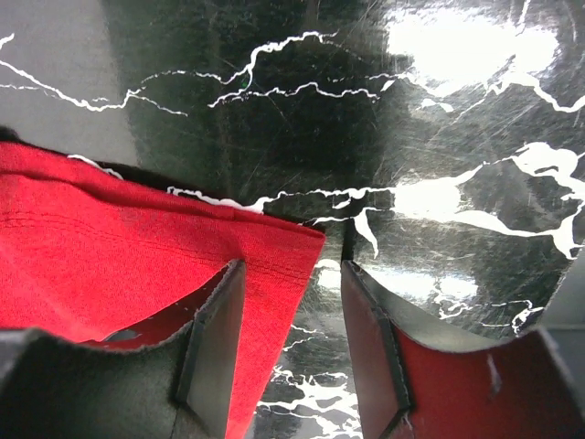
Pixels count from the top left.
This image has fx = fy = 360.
Seen from the wrist camera, the red cloth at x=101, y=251 is offset from the fingertips by 8.2 centimeters to the left.
Looking down the gripper's axis, the fingertips are behind the red cloth by 0.8 centimeters.
